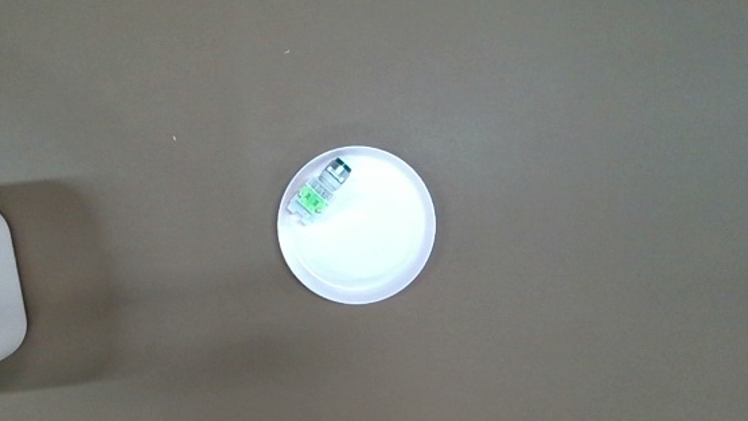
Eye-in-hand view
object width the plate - 18.4 cm.
